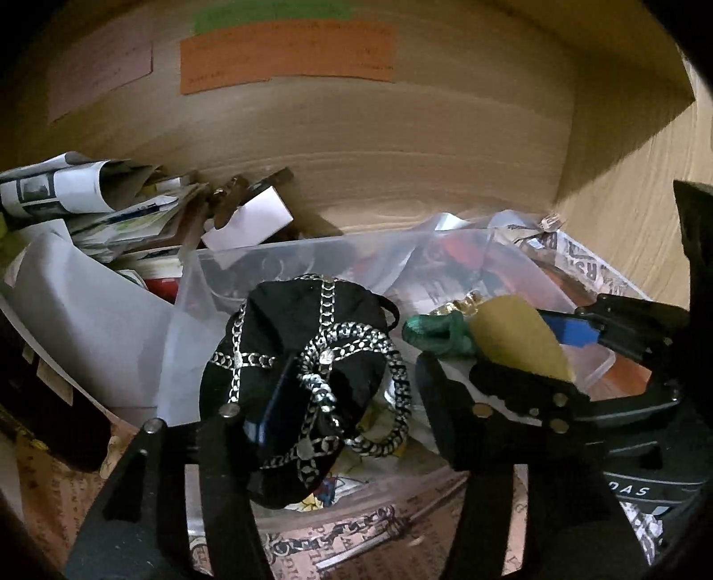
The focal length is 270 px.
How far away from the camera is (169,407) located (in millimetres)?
81

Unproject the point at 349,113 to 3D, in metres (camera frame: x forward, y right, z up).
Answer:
(0.224, -0.006, 0.169)

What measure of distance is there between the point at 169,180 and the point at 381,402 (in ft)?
0.733

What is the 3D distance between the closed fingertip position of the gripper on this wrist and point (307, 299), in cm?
3.8

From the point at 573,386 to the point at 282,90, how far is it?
0.954ft

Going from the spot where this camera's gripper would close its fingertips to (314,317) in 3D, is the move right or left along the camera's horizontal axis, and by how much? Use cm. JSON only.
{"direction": "left", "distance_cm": 1.9}

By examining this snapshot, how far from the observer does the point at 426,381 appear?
0.099 m

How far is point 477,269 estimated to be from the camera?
0.253 metres

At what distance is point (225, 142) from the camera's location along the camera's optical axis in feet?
0.680

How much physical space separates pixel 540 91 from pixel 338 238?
1.161 ft

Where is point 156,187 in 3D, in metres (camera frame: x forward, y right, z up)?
(0.167, -0.162, 0.083)

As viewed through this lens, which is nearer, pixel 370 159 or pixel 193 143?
pixel 193 143

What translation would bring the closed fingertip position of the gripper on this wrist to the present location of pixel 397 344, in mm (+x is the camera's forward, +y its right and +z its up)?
(0, 21, 8)

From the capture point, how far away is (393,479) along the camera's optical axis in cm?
12.0

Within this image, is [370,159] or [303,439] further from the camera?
[370,159]

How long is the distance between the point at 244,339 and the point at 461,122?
0.306 meters

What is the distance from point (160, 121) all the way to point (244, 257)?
168mm

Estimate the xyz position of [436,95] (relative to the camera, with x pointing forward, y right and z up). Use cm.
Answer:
(22.8, 8.5, 20.4)

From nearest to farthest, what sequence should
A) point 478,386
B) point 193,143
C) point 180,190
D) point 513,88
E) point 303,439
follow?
point 303,439
point 478,386
point 180,190
point 193,143
point 513,88

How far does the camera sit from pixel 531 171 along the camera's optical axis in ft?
1.029

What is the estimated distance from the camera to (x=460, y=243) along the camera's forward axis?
9.27 inches

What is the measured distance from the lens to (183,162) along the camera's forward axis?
0.666 feet

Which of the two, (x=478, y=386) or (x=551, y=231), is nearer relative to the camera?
(x=478, y=386)

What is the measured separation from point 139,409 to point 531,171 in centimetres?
51.7

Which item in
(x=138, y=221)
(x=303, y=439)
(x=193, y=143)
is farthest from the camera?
(x=193, y=143)

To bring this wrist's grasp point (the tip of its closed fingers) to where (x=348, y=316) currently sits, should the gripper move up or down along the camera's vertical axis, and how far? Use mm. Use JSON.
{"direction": "up", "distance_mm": 22}

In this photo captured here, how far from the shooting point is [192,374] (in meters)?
0.114
